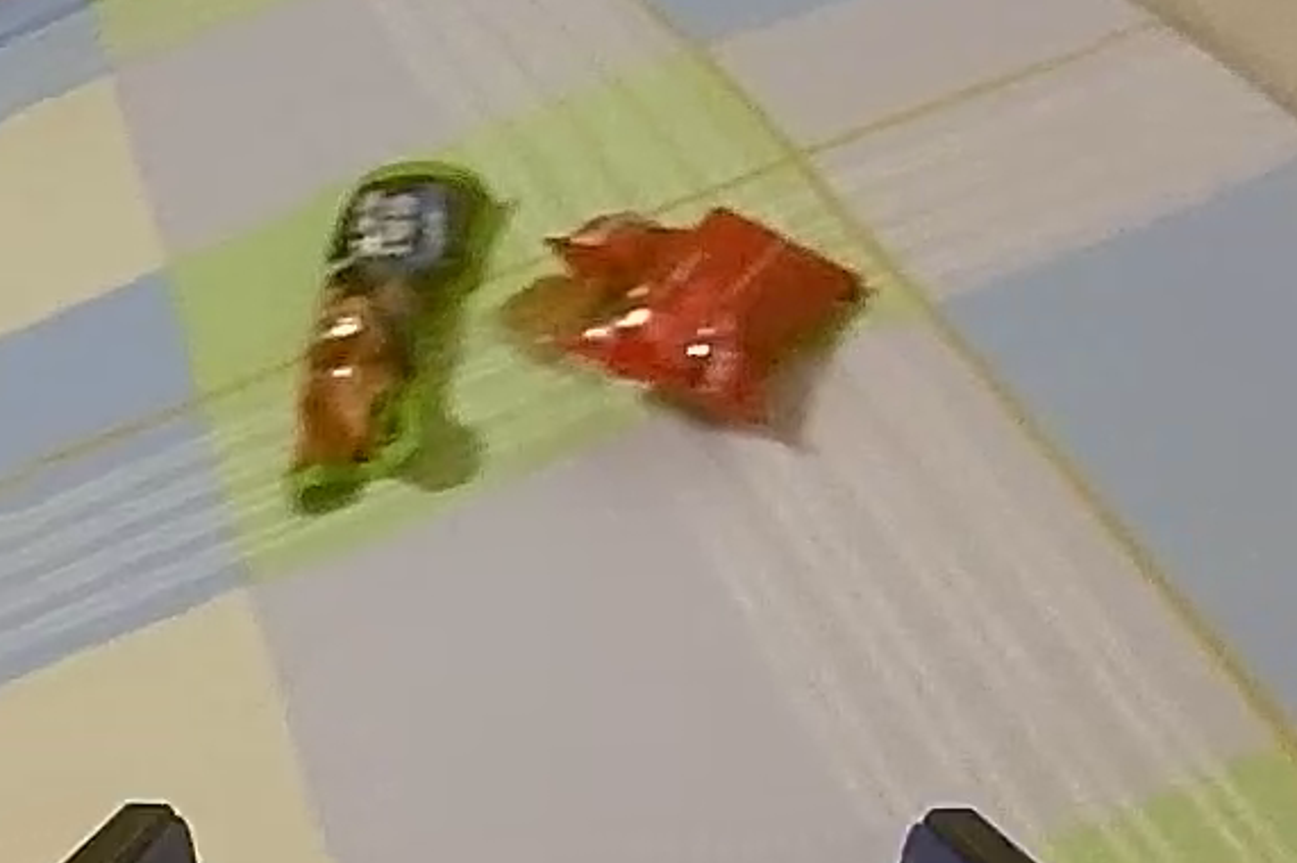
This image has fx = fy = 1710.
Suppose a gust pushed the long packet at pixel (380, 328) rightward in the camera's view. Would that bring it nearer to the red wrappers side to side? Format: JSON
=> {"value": "yes"}
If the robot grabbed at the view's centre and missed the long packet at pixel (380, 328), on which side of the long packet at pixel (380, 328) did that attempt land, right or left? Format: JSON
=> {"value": "right"}
